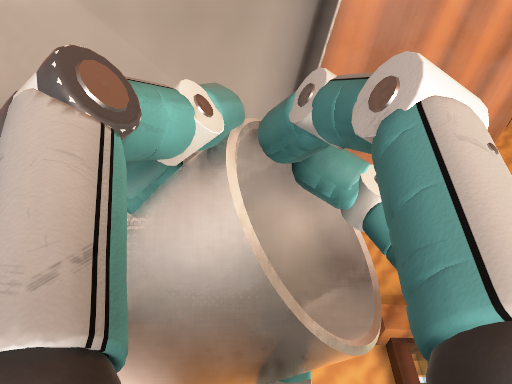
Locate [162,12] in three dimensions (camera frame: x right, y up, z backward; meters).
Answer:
(-0.081, 0.156, -0.357)

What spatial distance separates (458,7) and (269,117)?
330 millimetres

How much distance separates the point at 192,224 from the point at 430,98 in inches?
2.53

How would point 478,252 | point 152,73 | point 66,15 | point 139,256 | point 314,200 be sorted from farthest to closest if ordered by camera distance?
point 152,73
point 66,15
point 314,200
point 139,256
point 478,252

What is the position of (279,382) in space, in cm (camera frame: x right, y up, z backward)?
(0.9, -6.9, -15.0)

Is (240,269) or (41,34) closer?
(240,269)

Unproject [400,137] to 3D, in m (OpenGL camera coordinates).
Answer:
(0.023, 0.009, -0.065)

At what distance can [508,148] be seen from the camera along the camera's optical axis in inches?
52.11

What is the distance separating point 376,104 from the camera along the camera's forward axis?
0.246ft

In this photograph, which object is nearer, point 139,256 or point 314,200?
point 139,256

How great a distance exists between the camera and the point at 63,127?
0.198 feet

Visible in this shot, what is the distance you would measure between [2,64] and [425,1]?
1.276ft

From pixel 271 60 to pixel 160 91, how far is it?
32.0 cm

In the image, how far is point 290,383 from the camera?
0.149 metres

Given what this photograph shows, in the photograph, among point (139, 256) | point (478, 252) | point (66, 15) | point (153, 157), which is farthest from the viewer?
point (66, 15)

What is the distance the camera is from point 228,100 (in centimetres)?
11.5

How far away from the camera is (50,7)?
351 mm

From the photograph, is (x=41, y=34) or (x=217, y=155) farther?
(x=41, y=34)

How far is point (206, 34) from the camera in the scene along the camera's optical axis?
0.371 metres

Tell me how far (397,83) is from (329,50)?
0.338m

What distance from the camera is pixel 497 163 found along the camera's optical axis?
5.8 centimetres

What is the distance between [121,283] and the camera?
0.054 meters

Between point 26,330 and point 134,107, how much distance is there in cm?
4.5
